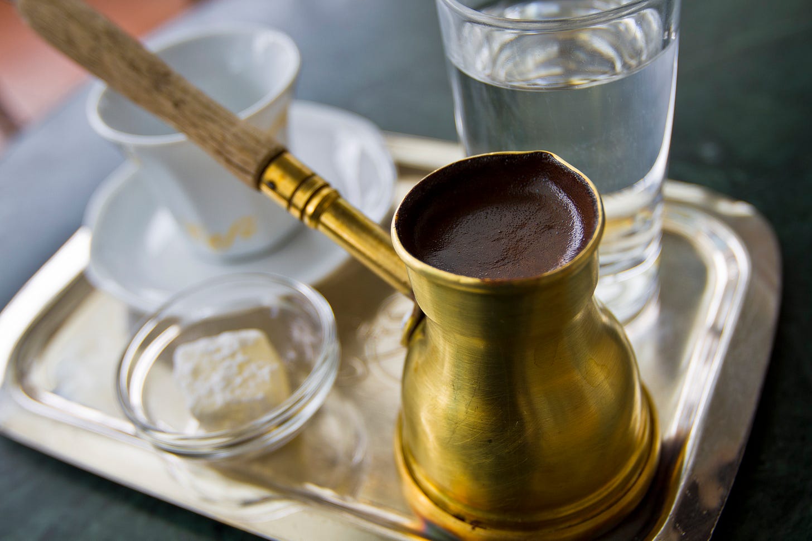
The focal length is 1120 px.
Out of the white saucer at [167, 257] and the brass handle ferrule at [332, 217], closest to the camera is the brass handle ferrule.
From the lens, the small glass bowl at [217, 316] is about 36 cm away.
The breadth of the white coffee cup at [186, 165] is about 6 cm.
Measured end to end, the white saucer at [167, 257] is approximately 12 cm.
